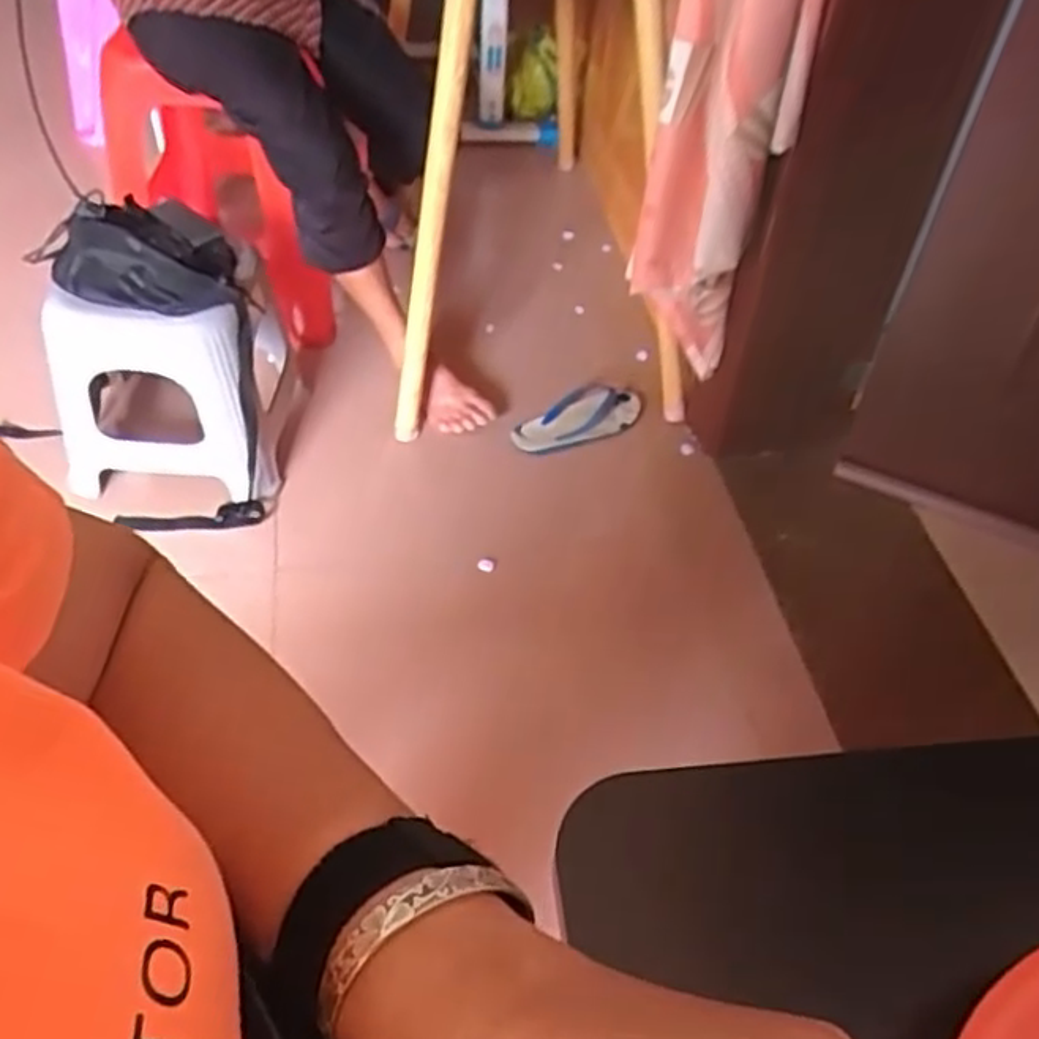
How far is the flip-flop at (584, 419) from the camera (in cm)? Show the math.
Opposite edges: (510, 434), (641, 400)
Physical size: about 22.5 cm
Size in the image = sqrt((641 - 510)^2 + (434 - 400)^2) = 135 px
Focal length: about 940 px
Distance from the camera = focal length * physical size / size in the image = 940 * 22.5 / 135 = 156.7 cm
